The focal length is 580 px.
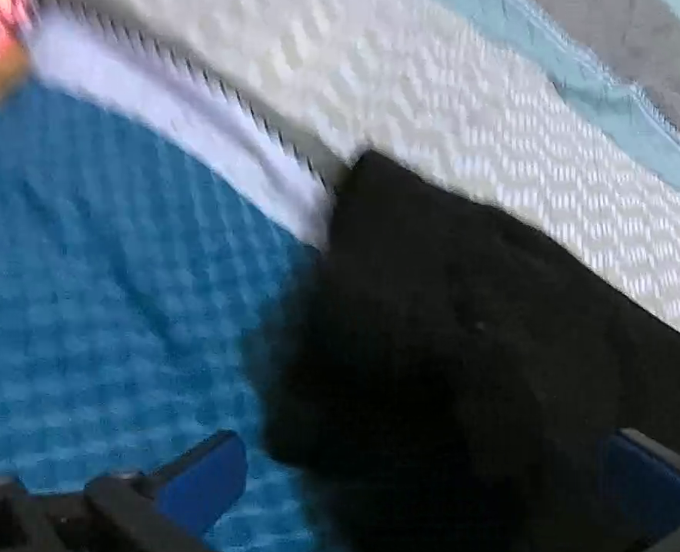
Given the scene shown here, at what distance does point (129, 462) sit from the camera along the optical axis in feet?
0.599

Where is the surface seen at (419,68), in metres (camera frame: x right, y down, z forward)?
(0.053, -0.149, 0.391)

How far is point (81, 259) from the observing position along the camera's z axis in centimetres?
21.0

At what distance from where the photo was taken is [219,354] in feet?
0.722

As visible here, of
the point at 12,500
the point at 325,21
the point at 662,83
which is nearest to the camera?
the point at 12,500

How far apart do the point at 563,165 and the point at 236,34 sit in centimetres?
26.9

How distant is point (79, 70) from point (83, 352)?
14.3 cm

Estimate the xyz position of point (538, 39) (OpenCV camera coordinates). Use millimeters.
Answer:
(184, -233, 504)

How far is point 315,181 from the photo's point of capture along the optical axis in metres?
0.284

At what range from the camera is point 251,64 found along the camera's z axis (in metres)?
0.306

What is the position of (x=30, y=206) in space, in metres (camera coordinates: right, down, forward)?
(-0.127, -0.029, 0.209)

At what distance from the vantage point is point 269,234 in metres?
0.256

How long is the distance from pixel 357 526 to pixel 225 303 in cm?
10.1

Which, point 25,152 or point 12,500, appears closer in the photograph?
point 12,500

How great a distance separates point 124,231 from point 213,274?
42mm

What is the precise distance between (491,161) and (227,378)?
246 millimetres

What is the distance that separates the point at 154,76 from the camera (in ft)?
0.869

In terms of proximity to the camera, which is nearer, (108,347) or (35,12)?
(108,347)

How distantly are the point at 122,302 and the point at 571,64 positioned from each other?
19.04 inches

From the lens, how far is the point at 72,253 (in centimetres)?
20.9

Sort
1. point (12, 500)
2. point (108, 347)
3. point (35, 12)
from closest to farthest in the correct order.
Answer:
point (12, 500) < point (108, 347) < point (35, 12)

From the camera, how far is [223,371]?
0.712ft

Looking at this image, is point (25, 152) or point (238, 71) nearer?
point (25, 152)
